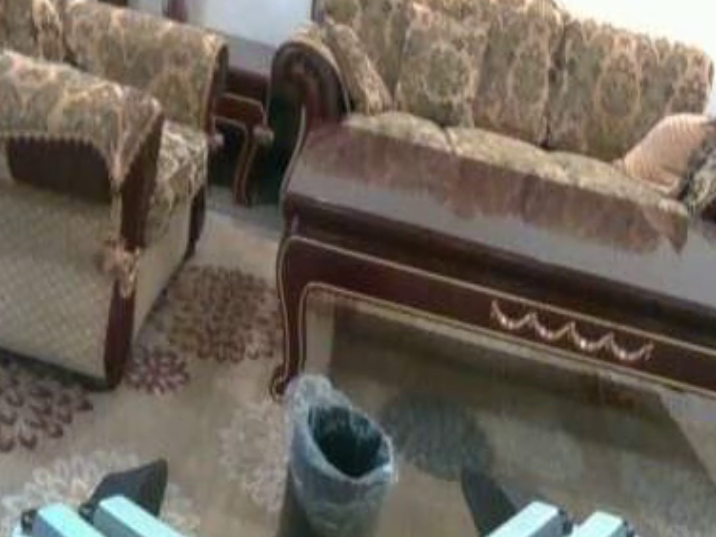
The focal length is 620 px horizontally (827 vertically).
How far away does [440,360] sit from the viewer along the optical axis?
7.758 ft

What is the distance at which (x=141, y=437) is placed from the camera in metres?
1.62

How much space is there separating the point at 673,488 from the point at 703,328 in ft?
1.59

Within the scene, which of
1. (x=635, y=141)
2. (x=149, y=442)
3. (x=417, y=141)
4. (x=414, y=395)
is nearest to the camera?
(x=149, y=442)

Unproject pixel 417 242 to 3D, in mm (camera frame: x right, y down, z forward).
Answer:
(162, -57, 1765)

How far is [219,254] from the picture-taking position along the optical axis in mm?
2606

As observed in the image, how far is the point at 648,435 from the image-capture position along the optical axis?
90.65 inches

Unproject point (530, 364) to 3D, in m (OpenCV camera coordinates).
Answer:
(0.660, 0.278, 2.489)

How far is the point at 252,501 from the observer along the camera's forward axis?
155.5cm

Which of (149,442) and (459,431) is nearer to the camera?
(149,442)

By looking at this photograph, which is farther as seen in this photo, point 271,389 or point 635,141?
point 635,141

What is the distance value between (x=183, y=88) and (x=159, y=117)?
30.09 inches

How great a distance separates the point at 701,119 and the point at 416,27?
1372mm

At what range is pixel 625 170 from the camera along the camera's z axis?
3.28 metres

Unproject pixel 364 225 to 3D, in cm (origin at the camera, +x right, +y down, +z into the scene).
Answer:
(1.3, -9.4, 175.1)

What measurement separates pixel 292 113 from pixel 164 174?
1.12m

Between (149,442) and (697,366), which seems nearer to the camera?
(149,442)

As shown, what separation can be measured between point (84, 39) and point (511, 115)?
2.15 metres

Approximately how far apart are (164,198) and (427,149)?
3.758ft

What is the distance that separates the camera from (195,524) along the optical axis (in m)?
1.44

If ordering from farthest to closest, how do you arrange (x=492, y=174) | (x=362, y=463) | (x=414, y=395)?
1. (x=492, y=174)
2. (x=414, y=395)
3. (x=362, y=463)

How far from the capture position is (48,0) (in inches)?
77.51

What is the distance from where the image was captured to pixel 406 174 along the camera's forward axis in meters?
2.18
